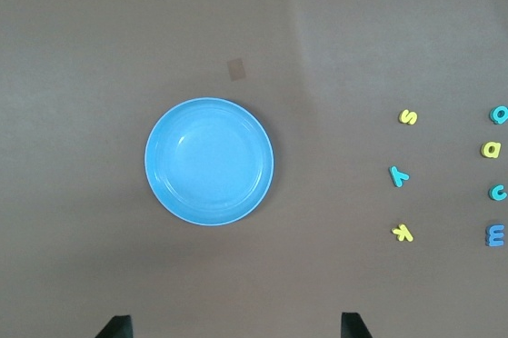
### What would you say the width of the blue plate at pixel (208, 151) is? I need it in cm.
Approximately 19.7 cm.

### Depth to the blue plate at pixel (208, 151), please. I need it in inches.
I'd say 21.9 in.

